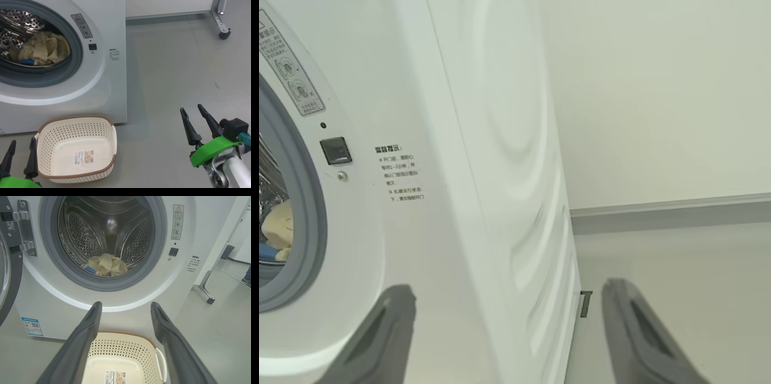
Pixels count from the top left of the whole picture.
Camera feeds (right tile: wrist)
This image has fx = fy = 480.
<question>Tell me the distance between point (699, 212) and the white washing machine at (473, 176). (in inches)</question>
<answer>34.0 inches</answer>
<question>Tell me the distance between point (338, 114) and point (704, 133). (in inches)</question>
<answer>31.0 inches</answer>
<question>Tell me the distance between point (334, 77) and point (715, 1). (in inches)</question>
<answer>29.8 inches</answer>
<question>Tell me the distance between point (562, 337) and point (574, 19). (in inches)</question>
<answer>22.8 inches</answer>
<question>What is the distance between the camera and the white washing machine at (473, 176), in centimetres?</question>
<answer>41.9 centimetres</answer>
